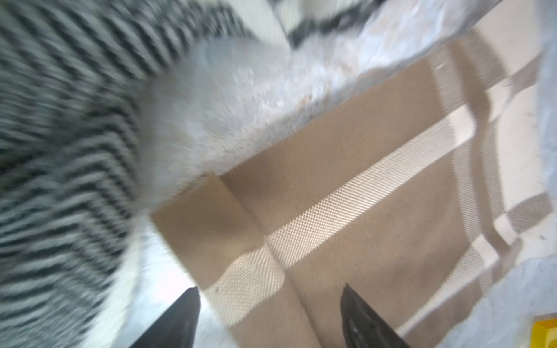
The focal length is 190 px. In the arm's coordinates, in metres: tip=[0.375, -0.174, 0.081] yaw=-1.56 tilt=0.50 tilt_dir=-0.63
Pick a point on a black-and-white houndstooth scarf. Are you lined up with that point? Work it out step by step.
Black-and-white houndstooth scarf: pixel (84, 52)
Where the gripper would land: (252, 250)
Gap right in the image: about -0.075 m
Gap up in the image: about 0.100 m
Image right, in the arm's axes = (cos(yaw), sin(yaw)) = (cos(-1.56), sin(-1.56)) = (0.011, -1.000)
Image up, in the arm's axes = (-sin(yaw), cos(yaw)) = (1.000, 0.011)
Move = gap right * image right + gap up * image up = -0.075 * (0.011, -1.000) + 0.100 * (1.000, 0.011) = (0.099, 0.076) m
Target = tip + move = (0.375, -0.174) + (0.099, 0.076) = (0.474, -0.098) m
Length of the move = sqrt(0.099^2 + 0.076^2) = 0.125 m
Lined up (within 0.02 m)? 0.125 >= 0.02, so no
